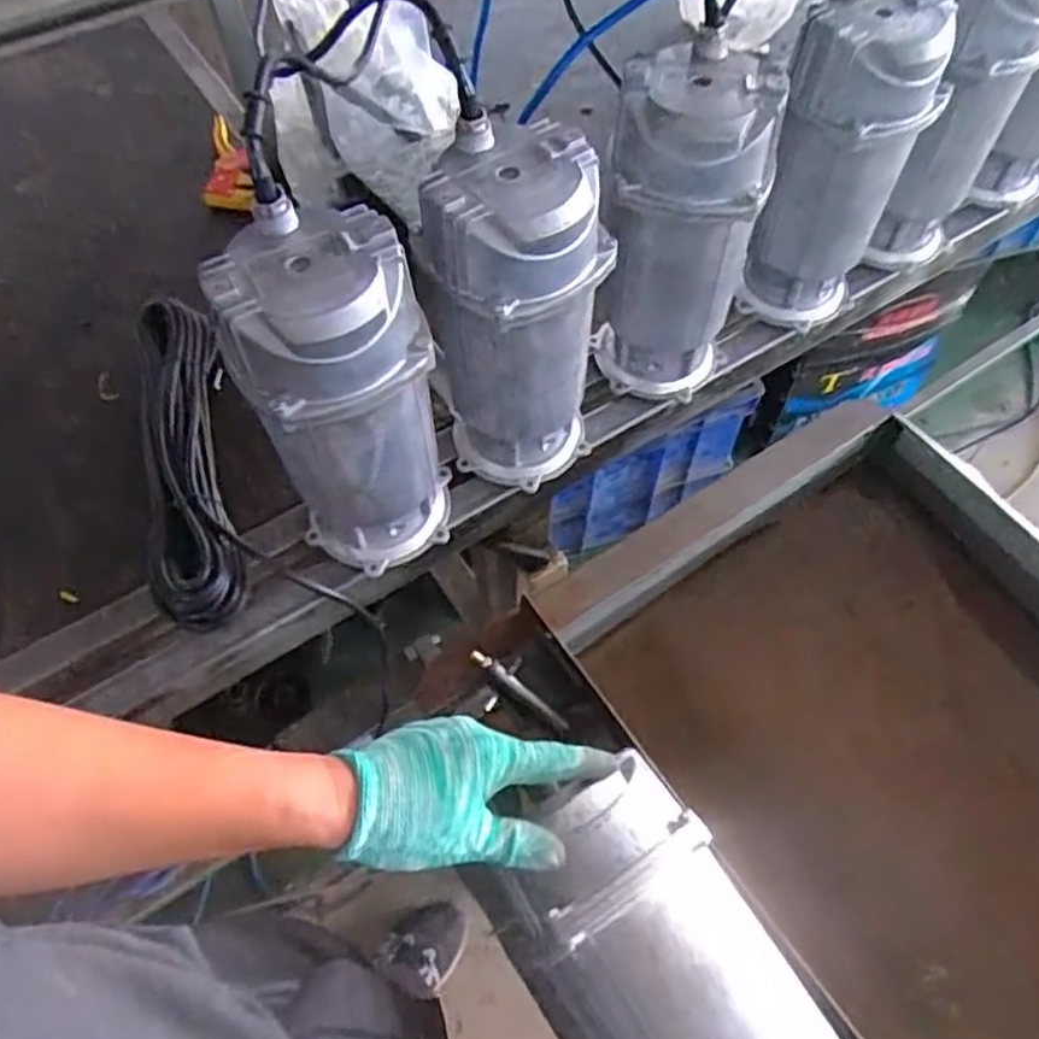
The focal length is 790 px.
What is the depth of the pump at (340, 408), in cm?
59.8
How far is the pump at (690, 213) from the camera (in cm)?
70.4
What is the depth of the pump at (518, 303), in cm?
64.1
